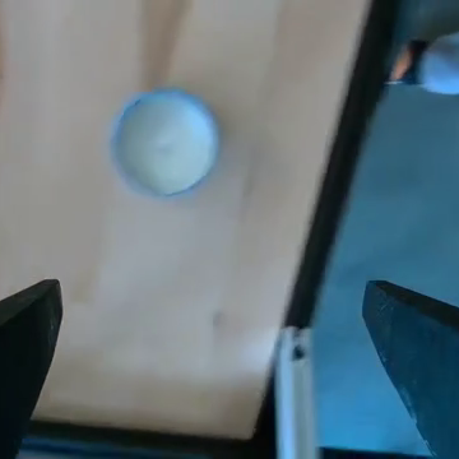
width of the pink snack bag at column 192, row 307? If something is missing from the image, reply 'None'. None
